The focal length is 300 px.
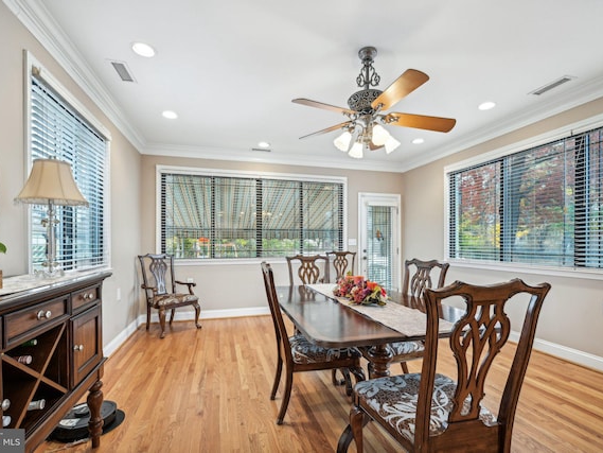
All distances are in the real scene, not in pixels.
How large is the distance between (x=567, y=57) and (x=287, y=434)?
11.4 ft

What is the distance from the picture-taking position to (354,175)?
17.5 feet

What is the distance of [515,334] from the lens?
3.57 meters

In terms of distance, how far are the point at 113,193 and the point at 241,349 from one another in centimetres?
225

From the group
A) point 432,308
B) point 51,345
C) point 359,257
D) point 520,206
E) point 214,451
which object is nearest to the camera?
point 432,308

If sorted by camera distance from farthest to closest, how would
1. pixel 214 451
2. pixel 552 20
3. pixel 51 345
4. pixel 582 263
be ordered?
pixel 582 263
pixel 552 20
pixel 214 451
pixel 51 345

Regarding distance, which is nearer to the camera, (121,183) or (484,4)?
(484,4)

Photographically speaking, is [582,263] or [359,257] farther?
[359,257]

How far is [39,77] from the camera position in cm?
188

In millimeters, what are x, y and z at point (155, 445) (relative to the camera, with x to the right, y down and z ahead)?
(-878, 1308, 1740)

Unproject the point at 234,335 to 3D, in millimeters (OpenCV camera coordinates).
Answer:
(-853, 1387, 3729)

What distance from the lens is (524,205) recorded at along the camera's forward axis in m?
3.52

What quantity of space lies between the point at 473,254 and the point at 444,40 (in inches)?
116

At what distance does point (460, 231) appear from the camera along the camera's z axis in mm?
4390

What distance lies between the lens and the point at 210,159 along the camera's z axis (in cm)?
459

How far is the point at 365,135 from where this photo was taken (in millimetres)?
2337

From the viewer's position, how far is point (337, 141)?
245 cm

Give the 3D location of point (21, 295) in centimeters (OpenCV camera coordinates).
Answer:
(-98, 24, 100)

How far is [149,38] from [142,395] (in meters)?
2.69

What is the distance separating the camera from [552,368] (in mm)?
2884

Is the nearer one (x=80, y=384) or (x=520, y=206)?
(x=80, y=384)

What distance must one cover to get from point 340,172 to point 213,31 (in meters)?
3.52

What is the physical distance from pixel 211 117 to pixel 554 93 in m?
3.59
